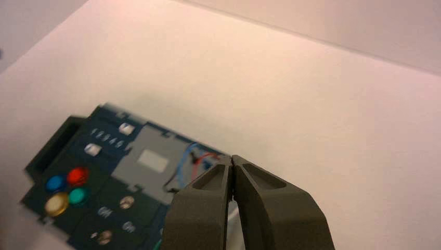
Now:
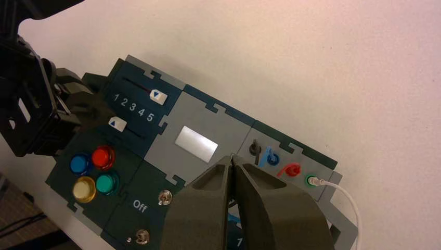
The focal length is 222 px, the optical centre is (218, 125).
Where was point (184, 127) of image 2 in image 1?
[145, 149]
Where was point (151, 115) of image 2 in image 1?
[120, 142]
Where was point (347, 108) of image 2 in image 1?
[265, 138]
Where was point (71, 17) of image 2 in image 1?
[58, 80]
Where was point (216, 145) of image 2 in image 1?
[167, 160]
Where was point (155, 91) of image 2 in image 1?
[124, 124]
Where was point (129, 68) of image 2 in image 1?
[105, 111]
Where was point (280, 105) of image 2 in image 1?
[219, 138]
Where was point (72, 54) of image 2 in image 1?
[54, 107]
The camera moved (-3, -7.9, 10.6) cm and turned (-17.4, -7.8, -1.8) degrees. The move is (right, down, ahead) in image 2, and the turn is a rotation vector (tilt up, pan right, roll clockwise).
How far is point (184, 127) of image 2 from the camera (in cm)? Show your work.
Match in image 1: (145, 149)
Lens distortion: small
Corrected for the turn = (145, 149) rotated by (17.4, 7.8, 1.8) degrees = (177, 79)
Shift in y = 79 - 127 = -48 px
Pixels from centre = 79 - 125 = -46 px
Depth = (focal length * move down - pixels from centre * move ahead) / shift = (222 * (-7.9) - (-46) * 10.6) / (-48) = (-1753.8 - (-487.6)) / (-48) = -1266.2 / (-48) = 26.4 cm
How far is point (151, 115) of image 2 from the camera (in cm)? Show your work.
Match in image 1: (120, 142)
Lens distortion: small
Corrected for the turn = (120, 142) rotated by (17.4, 7.8, 1.8) degrees = (153, 72)
Shift in y = 72 - 115 = -43 px
Pixels from centre = 72 - 125 = -53 px
Depth = (focal length * move down - pixels from centre * move ahead) / shift = (222 * (-7.9) - (-53) * 10.6) / (-43) = (-1753.8 - (-561.8)) / (-43) = -1192 / (-43) = 27.7 cm
